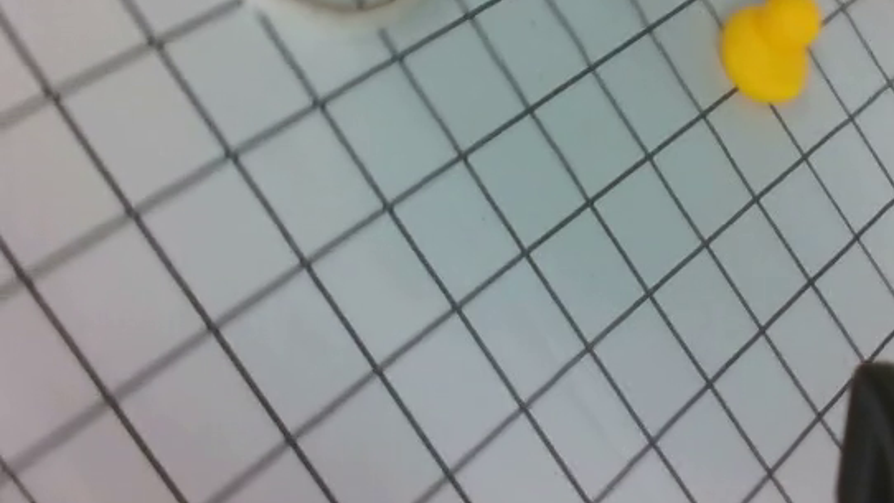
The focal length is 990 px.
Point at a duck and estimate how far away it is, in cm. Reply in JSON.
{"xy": [764, 45], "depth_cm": 48.8}
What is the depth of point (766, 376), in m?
0.47
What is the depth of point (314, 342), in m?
0.38
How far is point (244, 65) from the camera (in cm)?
38.3
